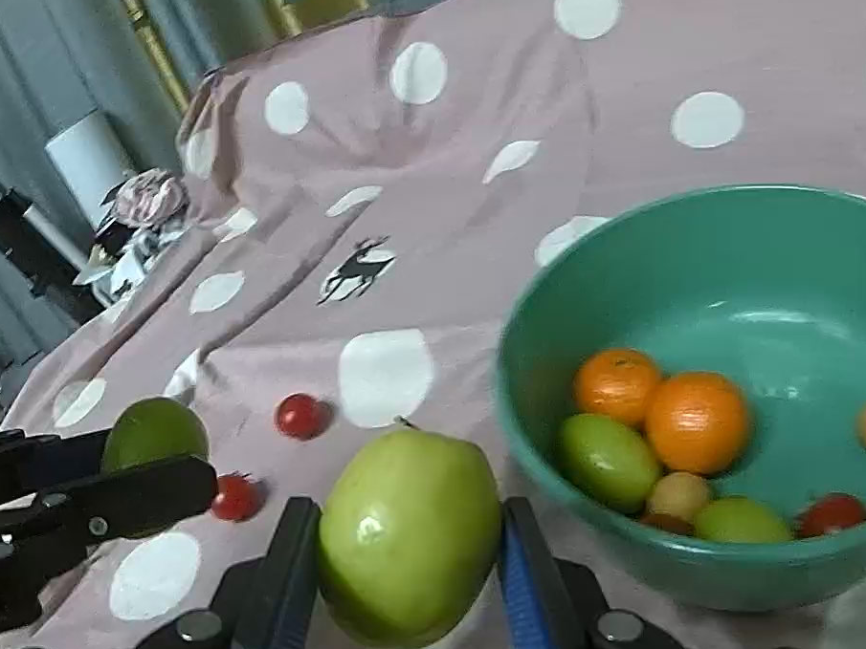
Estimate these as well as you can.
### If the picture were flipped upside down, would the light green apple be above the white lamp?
Yes.

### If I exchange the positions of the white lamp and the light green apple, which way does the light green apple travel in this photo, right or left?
Left.

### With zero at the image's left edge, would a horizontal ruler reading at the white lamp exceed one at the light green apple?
No.

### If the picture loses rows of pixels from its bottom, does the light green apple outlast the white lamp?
No.

